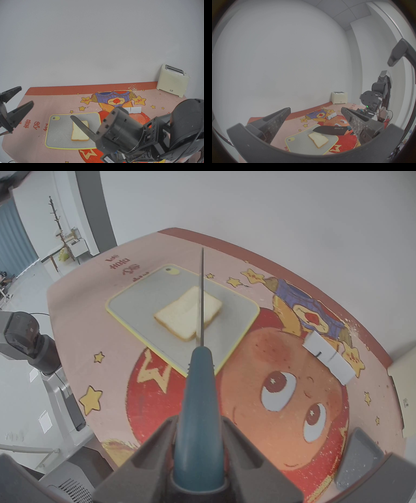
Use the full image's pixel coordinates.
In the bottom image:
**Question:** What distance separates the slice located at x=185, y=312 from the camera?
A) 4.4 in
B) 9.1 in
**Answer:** B

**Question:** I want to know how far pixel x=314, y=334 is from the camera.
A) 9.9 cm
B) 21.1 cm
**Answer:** B

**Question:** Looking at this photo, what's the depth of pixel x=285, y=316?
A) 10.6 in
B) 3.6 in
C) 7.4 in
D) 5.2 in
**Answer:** A

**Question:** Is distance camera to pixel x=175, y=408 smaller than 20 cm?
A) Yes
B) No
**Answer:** A

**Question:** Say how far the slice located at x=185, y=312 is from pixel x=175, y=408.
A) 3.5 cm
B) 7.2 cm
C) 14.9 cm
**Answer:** C

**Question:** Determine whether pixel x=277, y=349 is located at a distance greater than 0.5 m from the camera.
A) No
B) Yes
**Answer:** A

